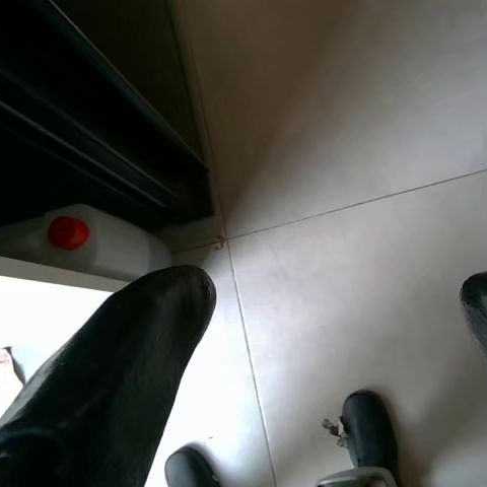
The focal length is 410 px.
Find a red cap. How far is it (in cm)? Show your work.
Position in the image: (73, 238)
Edges: (63, 249), (73, 217)
Size in pixels = √((73 - 63)² + (249 - 217)²) = 34 px
Real size ≈ 4.1 cm
Depth = focal length · real size / size in pixels = 410 · 4.1 / 34 = 49.4 cm
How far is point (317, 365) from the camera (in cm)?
65.5
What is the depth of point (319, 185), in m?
0.728
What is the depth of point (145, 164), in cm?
52.7
